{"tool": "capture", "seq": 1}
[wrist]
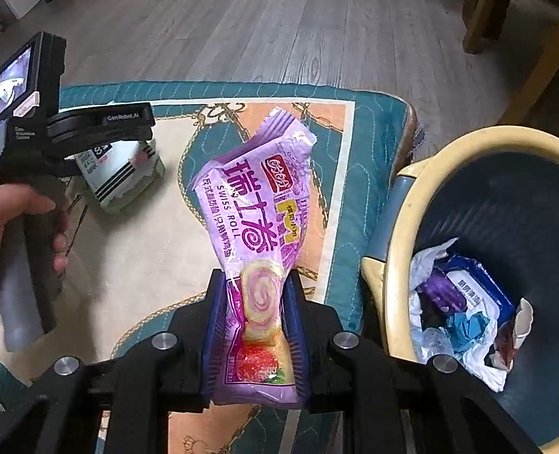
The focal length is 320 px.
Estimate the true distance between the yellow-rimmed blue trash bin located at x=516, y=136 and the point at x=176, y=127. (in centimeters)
About 31.4 cm.

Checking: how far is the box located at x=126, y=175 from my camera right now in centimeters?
About 26.0 cm.

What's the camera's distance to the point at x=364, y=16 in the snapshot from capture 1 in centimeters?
About 69.0 cm.

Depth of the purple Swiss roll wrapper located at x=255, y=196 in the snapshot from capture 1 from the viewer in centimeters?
About 12.7 cm.

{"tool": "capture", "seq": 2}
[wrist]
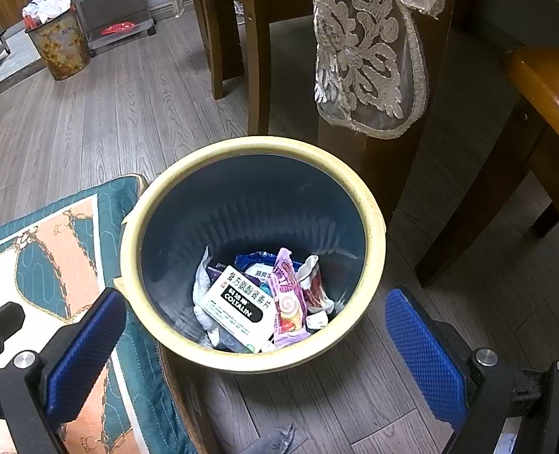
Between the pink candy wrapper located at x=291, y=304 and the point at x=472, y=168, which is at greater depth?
The point at x=472, y=168.

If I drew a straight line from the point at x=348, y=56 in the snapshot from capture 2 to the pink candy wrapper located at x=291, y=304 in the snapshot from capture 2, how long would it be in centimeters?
About 27.8 cm.

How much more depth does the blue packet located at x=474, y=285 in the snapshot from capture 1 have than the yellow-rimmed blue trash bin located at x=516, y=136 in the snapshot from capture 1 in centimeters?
About 16.6 cm.

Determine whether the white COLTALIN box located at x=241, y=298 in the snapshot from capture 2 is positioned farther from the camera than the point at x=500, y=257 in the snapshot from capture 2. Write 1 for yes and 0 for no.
0

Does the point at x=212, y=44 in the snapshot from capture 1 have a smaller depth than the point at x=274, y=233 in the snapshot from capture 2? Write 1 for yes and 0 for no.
0

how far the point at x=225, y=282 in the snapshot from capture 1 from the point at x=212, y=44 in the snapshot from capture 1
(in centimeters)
About 79.3 cm.

